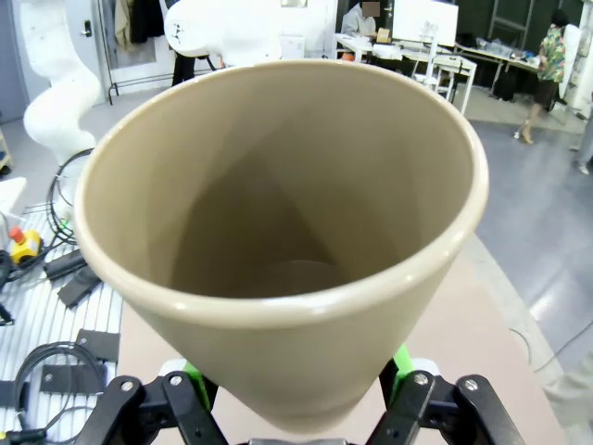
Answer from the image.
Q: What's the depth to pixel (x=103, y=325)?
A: 0.58 metres
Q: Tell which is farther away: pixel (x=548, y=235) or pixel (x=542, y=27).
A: pixel (x=542, y=27)
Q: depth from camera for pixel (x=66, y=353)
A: 0.51 metres
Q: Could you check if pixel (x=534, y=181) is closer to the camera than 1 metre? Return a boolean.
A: false
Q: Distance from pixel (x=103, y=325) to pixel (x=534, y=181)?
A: 3.28 metres
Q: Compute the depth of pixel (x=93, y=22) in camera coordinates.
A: 2.63 metres
